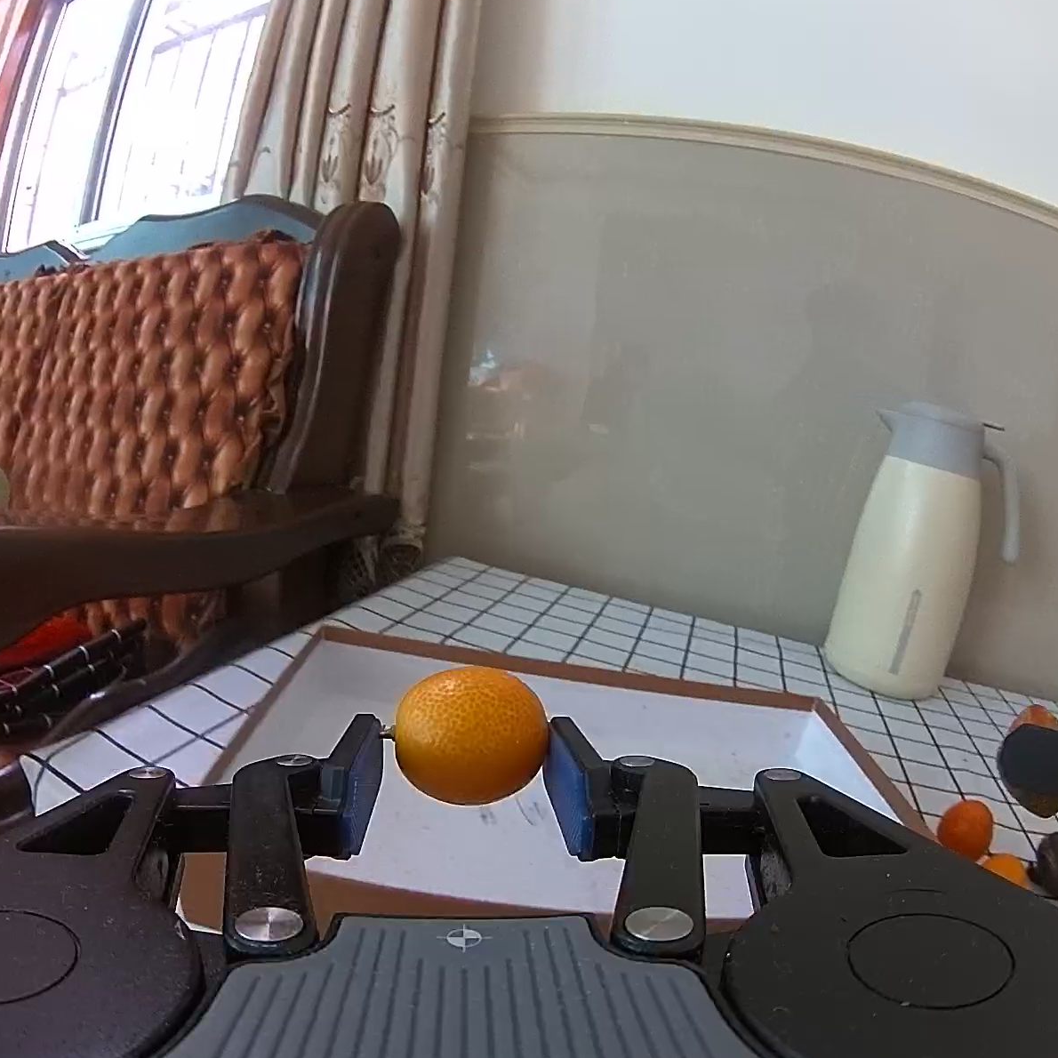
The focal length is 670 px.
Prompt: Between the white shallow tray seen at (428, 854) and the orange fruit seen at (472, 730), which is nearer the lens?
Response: The orange fruit

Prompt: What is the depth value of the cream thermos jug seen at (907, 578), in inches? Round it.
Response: 20in

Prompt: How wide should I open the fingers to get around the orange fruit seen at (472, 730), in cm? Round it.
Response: 3cm

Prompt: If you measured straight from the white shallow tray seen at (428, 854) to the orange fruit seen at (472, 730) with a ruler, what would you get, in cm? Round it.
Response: 18cm

